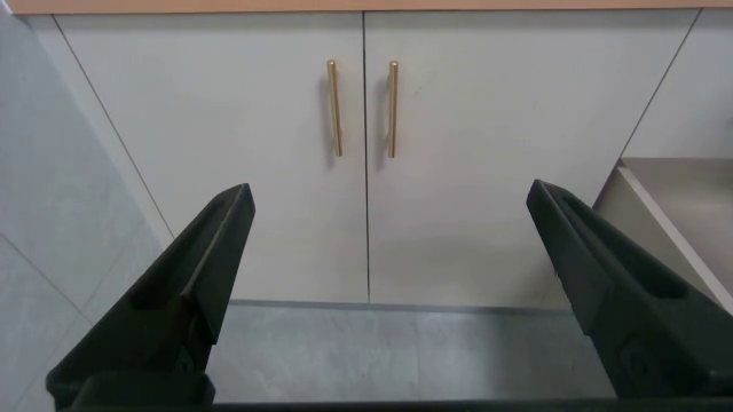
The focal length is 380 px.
camera depth of the spot at pixel x=449, y=329 ... 88.6 centimeters
depth reading for the spot at pixel x=514, y=166 ... 54.5 centimeters
the spot at pixel x=42, y=329 ↔ the spot at pixel x=638, y=89 distance ... 80.6 centimeters
proximity winner the spot at pixel x=449, y=31 vs the spot at pixel x=363, y=100 ... The spot at pixel x=449, y=31
